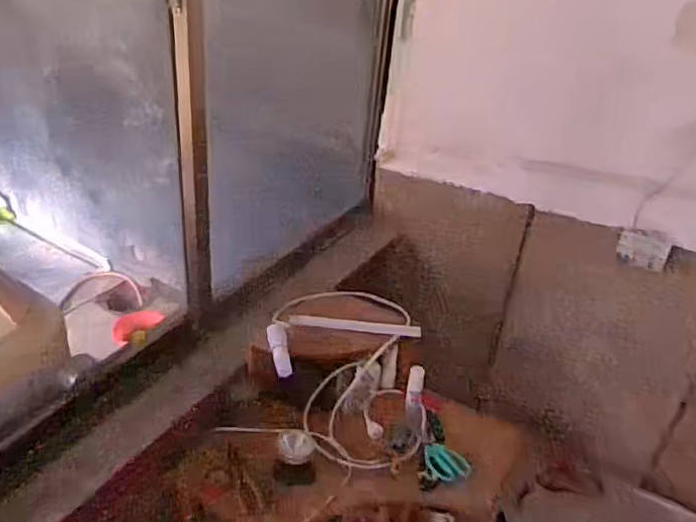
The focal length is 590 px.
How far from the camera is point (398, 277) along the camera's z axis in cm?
179.7

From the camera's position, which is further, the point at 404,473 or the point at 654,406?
the point at 654,406

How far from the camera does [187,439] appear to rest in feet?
3.956

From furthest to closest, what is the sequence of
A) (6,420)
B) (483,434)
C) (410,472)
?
(483,434) → (410,472) → (6,420)

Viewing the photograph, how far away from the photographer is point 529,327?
1.735 m

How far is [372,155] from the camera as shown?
1776 millimetres

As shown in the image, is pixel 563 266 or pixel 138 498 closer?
pixel 138 498

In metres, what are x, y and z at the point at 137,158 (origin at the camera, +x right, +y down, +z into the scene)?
(-0.990, -0.481, 2.625)

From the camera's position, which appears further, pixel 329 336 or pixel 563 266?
pixel 563 266

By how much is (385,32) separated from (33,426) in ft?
4.285

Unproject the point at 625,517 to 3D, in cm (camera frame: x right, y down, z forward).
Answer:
(71.5, 67.4, 170.9)

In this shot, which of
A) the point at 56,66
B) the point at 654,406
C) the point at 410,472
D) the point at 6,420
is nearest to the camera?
the point at 6,420

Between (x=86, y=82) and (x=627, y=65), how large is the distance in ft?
6.745

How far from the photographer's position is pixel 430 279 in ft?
5.942

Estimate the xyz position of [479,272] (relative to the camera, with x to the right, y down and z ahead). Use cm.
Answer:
(36.1, 3.1, 176.2)

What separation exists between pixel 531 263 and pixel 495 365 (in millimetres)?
318

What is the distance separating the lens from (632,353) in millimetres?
1631

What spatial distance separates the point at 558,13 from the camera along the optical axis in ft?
5.249

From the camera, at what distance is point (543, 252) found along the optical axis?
166.5cm

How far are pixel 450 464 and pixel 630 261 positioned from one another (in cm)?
67.9

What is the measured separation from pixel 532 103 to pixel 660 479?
1049 millimetres

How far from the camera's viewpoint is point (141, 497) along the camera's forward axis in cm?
112.0

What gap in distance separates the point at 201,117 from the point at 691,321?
123.9 cm
